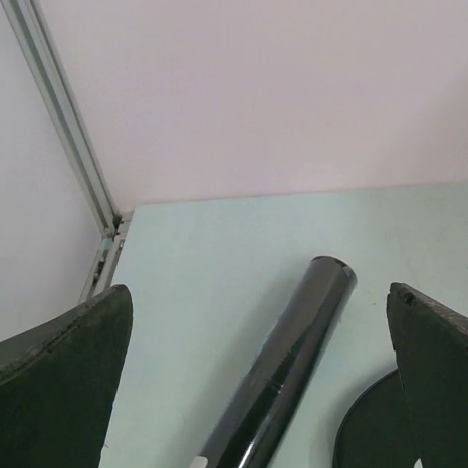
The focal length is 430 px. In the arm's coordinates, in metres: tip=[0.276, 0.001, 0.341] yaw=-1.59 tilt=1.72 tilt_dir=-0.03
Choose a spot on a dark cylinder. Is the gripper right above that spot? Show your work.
Dark cylinder: at (242, 442)
Where the gripper would land: below the image
Gap right in the image ≈ -0.041 m
Gap up in the image ≈ 0.070 m
Image right, in the arm's axes = (cos(yaw), sin(yaw)) = (cos(-1.59), sin(-1.59)) = (-0.019, -1.000)
Image up, in the arm's axes = (-sin(yaw), cos(yaw)) = (1.000, -0.019)
Move = gap right · image right + gap up · image up = -0.041 · (-0.019, -1.000) + 0.070 · (1.000, -0.019) = (0.071, 0.040) m
Target = tip + move = (0.276, 0.001) + (0.071, 0.040) = (0.347, 0.041) m
Length of the move = √(0.071² + 0.040²) = 0.081 m
Lined up (within 0.02 m)? 0.081 ≥ 0.02, so no
